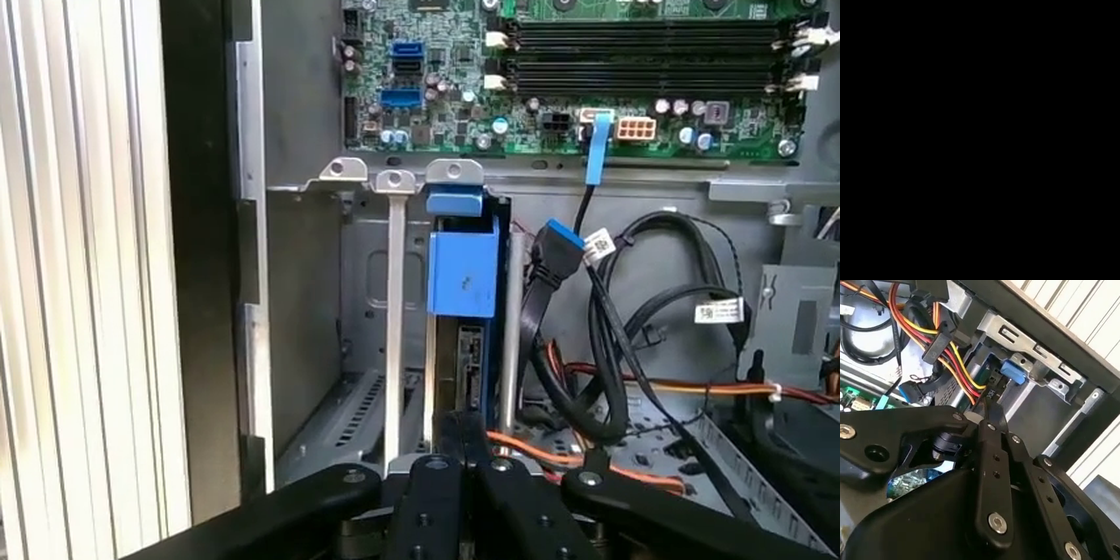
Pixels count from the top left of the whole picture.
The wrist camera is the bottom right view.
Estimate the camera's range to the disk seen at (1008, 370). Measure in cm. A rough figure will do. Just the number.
15
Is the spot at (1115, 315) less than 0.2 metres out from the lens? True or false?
false
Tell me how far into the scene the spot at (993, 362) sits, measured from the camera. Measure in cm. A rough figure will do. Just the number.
16
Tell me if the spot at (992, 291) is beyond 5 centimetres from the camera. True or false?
true
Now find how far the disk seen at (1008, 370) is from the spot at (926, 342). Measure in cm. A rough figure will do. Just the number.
5
